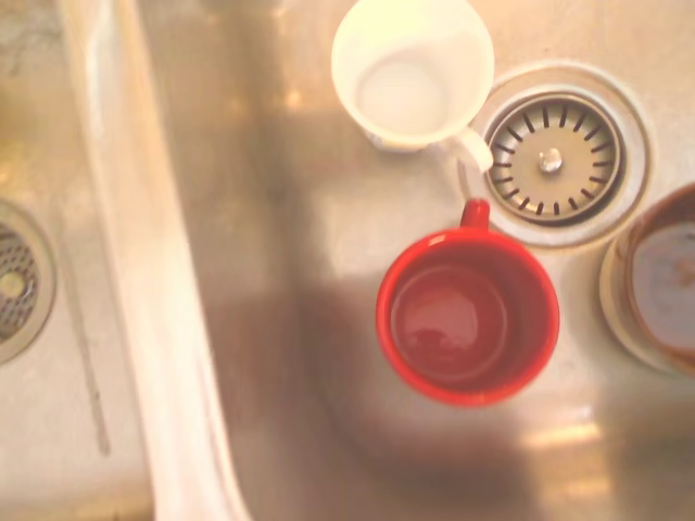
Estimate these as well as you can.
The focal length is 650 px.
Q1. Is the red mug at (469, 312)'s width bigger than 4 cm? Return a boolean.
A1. true

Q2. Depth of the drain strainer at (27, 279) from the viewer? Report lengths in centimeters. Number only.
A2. 44.7

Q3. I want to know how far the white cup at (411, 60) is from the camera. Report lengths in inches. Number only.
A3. 15.9

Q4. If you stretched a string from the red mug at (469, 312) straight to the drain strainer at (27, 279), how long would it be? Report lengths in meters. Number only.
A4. 0.299

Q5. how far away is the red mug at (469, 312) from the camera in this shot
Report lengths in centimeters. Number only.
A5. 42.2

